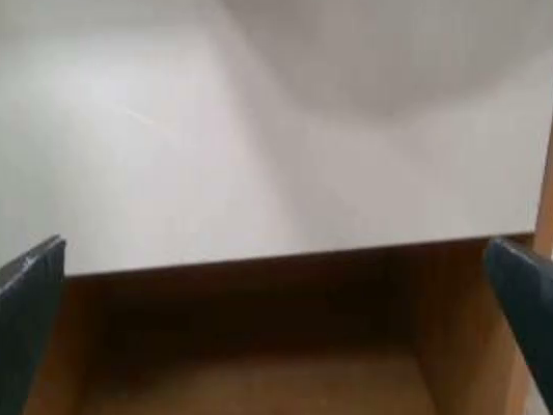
The surface at (398, 314) to the surface at (226, 141), how far? (in centimetres) Answer in a sentence.
It's about 39.6 centimetres.

Is the surface at (506, 411) or is the surface at (226, 141) the farther one from the camera? Tell me briefly.
Probably the surface at (506, 411).

Looking from the camera, how much further away is the surface at (398, 314) than the surface at (33, 291)? (in centimetres) Tell me briefly.
Around 51.3 centimetres, I think.

How far into the scene is the surface at (309, 126), counting from the camera? (in centimetres) Tell me briefly.
Roughly 28.1 centimetres.

What's the distance from my viewpoint to the surface at (227, 201)? (in centimetres) Tell me briefly.
About 29.0 centimetres.

At what distance from the camera does the surface at (144, 230) appear? (in centimetres) Tell me briefly.
Maybe 29.2 centimetres.

Determine the distance from the surface at (309, 126) to the surface at (33, 291). (in centimetres) Tell me briefly.
Roughly 19.7 centimetres in a straight line.

